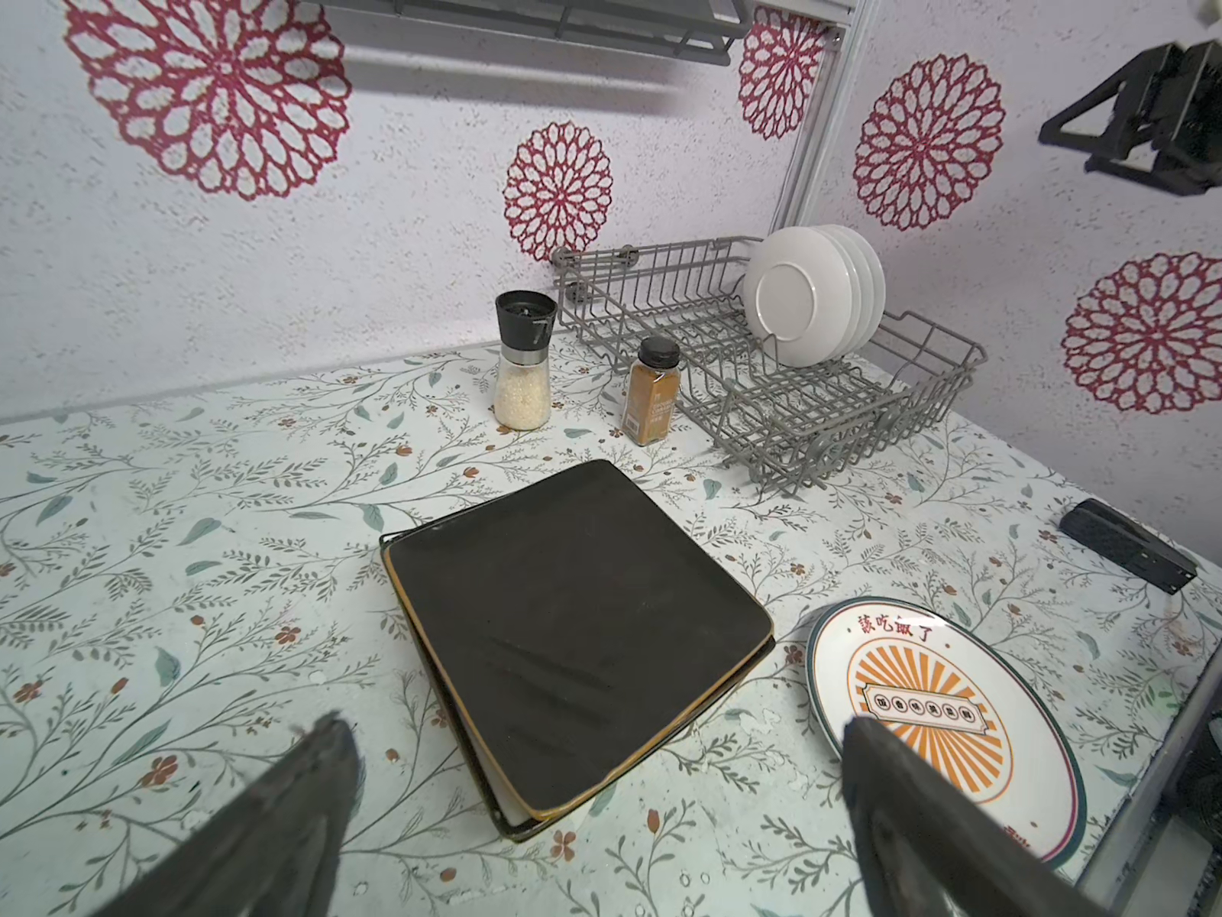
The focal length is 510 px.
> Turning the image 90 degrees counterclockwise, in which half would the frontmost white plate @ (896, 666) land, bottom or top?
Top
> After exchanging the two side halves of this picture, would the left half contain the frontmost white plate @ (896, 666)?
Yes
